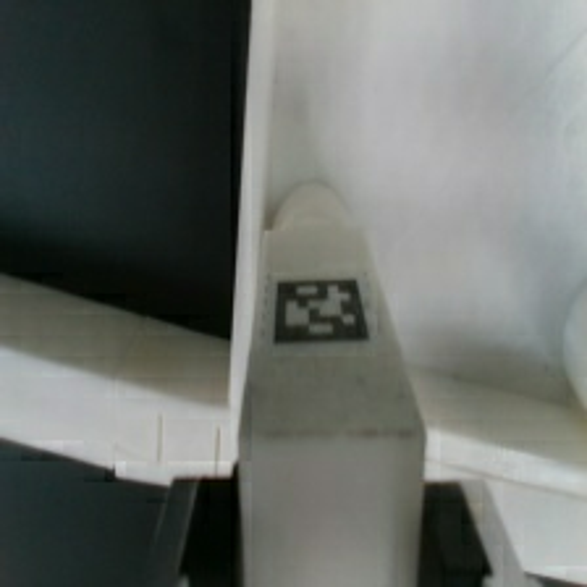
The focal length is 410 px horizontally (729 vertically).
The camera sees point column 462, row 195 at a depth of 15 cm.
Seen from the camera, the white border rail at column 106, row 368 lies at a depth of 14 cm.
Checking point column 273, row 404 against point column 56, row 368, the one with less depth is point column 273, row 404.
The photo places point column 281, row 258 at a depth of 10 cm.
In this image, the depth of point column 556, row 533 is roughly 15 cm.
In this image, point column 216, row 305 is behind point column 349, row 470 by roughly 10 cm.
